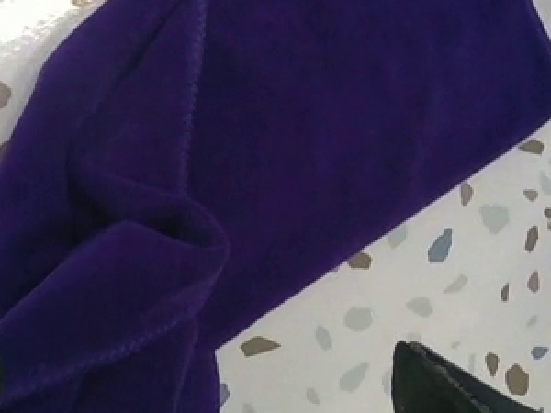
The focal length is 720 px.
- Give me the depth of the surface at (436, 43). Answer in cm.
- 33.6 centimeters
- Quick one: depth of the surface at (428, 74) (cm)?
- 33.3 centimeters
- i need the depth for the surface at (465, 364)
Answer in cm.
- 35.9 centimeters
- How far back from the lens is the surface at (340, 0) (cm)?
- 31.1 centimeters
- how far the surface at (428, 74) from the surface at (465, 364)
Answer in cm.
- 14.3 centimeters
